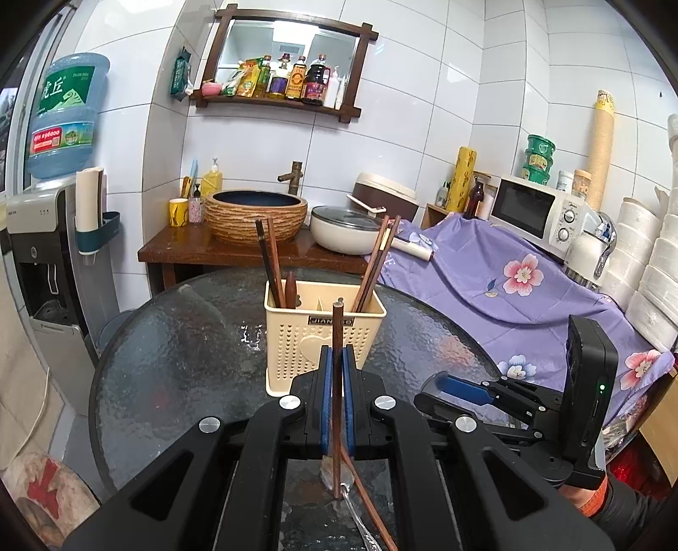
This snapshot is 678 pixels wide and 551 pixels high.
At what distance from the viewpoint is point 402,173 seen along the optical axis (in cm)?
124.9

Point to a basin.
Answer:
(256, 214)

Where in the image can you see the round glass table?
(178, 365)

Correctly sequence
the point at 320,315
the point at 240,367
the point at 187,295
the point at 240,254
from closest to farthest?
the point at 320,315 < the point at 240,367 < the point at 187,295 < the point at 240,254

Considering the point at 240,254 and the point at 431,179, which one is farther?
the point at 431,179

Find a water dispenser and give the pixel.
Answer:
(38,254)

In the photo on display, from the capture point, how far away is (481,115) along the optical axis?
1099 millimetres

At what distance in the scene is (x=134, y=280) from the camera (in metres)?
0.752

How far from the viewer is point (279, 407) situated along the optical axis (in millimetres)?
76

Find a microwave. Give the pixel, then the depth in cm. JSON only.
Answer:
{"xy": [534, 212], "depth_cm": 80.0}

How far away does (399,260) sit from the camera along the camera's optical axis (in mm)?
915

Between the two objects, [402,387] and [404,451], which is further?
[402,387]

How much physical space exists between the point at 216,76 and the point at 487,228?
140.4 cm

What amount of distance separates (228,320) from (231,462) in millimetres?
460

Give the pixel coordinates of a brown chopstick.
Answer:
(337, 407)

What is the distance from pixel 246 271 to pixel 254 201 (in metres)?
0.495

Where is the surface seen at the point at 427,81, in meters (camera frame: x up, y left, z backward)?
(1.086, -0.472, -1.009)

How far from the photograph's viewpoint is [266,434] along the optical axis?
63 millimetres

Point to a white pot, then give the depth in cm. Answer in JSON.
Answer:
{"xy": [345, 231], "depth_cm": 84.3}

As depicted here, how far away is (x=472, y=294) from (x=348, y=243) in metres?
0.476

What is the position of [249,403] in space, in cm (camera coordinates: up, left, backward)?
(-16.8, 12.6, -32.5)

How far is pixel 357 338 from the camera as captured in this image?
316mm

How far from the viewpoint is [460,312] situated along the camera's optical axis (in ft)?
2.673
